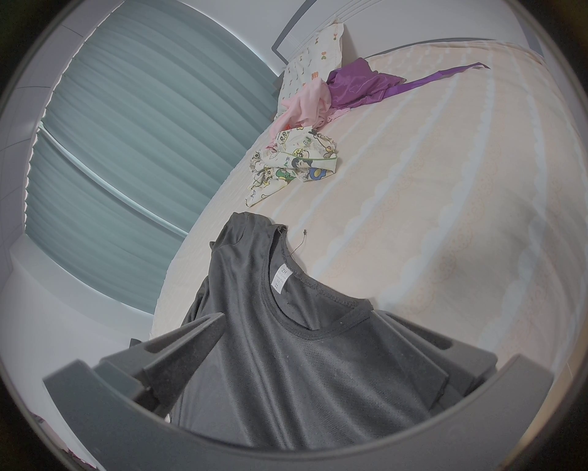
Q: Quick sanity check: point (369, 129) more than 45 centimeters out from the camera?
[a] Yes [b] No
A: [b] No
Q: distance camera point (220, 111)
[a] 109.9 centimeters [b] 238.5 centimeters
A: [a] 109.9 centimeters
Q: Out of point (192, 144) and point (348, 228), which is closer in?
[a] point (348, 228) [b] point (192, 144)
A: [a] point (348, 228)
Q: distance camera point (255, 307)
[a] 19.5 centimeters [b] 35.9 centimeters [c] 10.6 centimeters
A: [a] 19.5 centimeters
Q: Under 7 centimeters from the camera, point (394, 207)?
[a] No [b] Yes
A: [a] No
